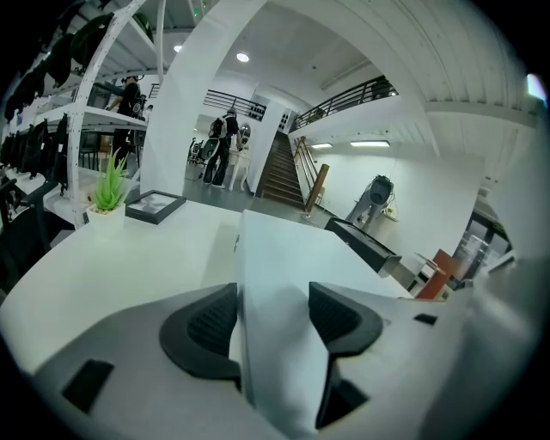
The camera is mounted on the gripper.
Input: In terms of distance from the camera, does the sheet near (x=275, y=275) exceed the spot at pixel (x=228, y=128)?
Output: No.
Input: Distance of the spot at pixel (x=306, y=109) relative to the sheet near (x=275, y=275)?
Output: Roughly 8417 mm.
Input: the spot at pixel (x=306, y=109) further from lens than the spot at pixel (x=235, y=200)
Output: Yes.
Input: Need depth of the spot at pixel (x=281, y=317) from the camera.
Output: Roughly 84 mm.
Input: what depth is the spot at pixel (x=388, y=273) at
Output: Roughly 317 mm.
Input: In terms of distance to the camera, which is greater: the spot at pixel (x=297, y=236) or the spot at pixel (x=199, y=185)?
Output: The spot at pixel (x=199, y=185).
